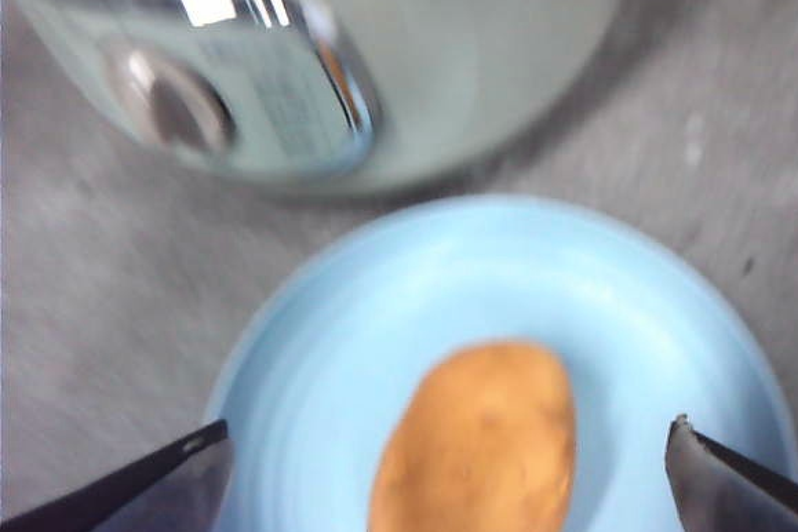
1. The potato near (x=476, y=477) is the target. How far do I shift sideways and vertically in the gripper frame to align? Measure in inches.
It's 0.3 in to the right and 1.2 in down.
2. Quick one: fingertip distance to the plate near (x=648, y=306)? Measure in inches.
My estimate: 5.2 in.
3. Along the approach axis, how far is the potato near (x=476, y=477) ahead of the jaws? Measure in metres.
Around 0.027 m to go.
